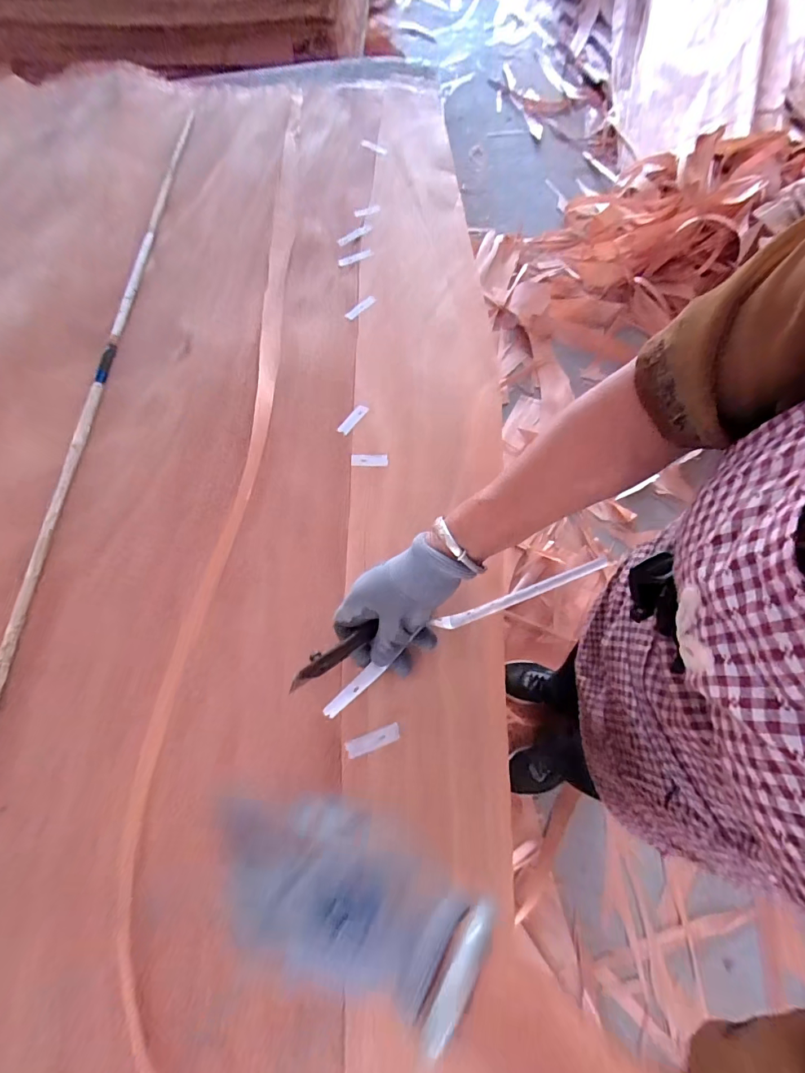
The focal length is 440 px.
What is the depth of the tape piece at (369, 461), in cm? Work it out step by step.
Opposite edges: (350, 460), (388, 460)
True span ≈ 4.1 cm
Span in pixels = 388 - 350 = 38 px
Depth = focal length * true span / span in pixels = 440 * 4.1 / 38 = 47.5 cm
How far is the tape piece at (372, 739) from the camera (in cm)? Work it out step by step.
Opposite edges: (346, 752), (400, 730)
True span ≈ 4.9 cm
Span in pixels = sqrt((400 - 346)^2 + (752 - 730)^2) = 58 px
Depth = focal length * true span / span in pixels = 440 * 4.9 / 58 = 37.2 cm
